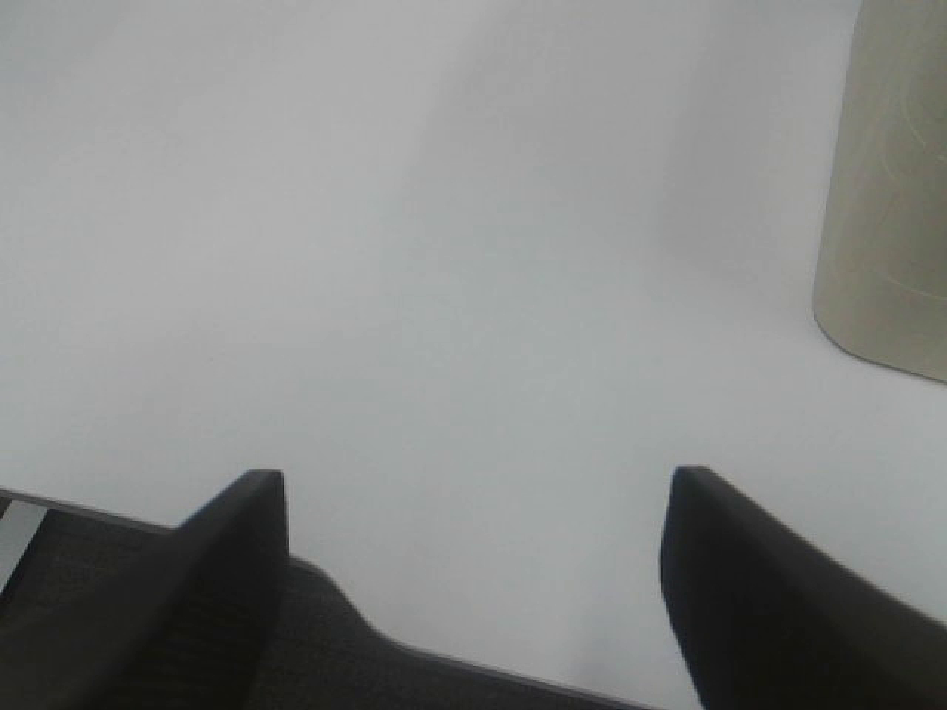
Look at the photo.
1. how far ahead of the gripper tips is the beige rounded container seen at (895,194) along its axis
7.4 in
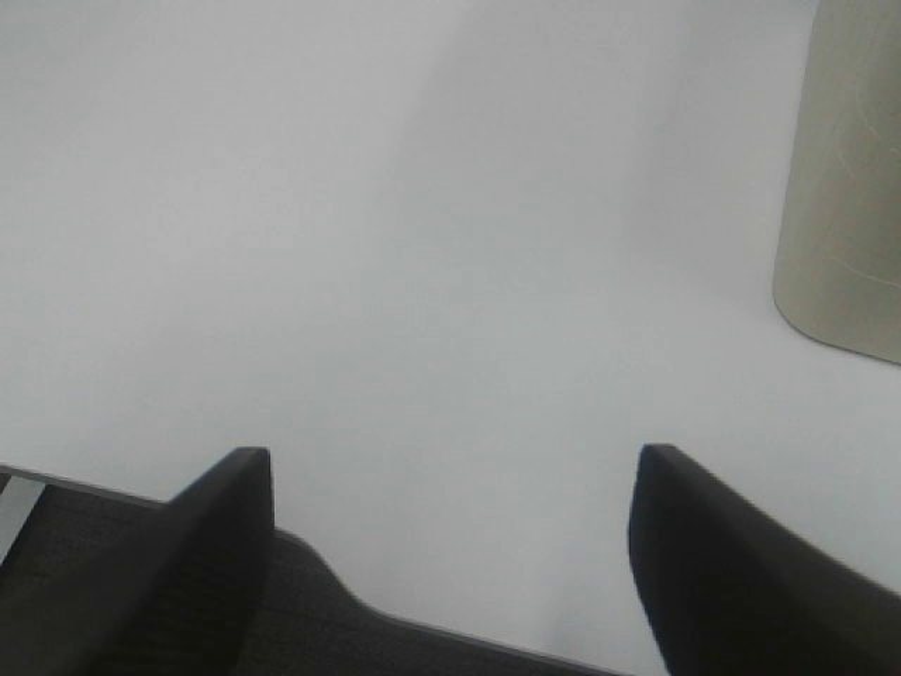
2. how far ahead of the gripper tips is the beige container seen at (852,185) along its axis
7.4 in
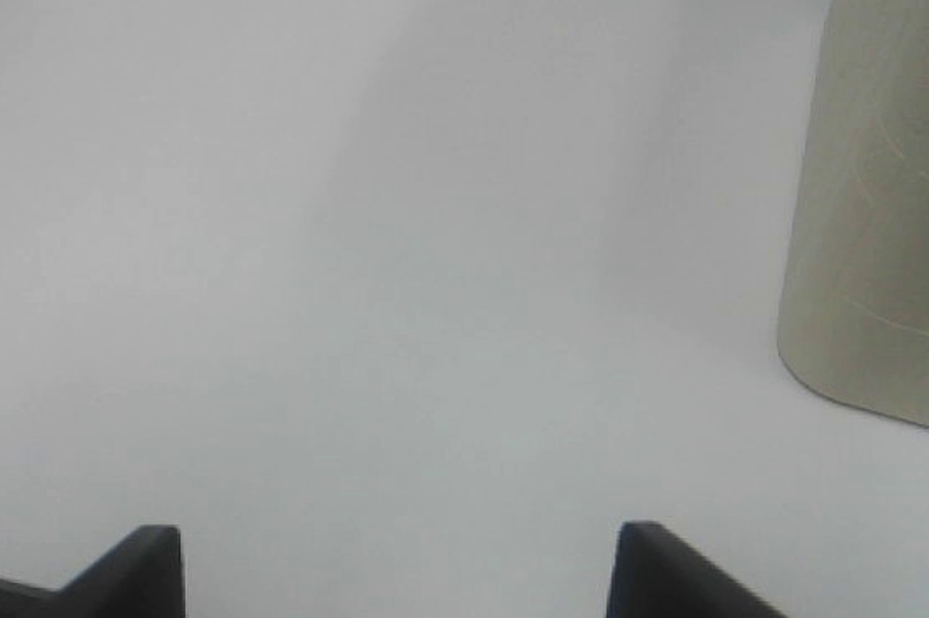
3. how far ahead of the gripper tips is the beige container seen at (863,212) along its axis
7.5 in
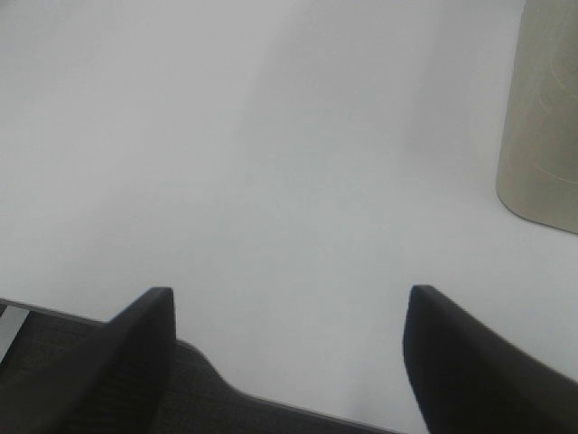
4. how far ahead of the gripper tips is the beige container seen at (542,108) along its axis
7.5 in
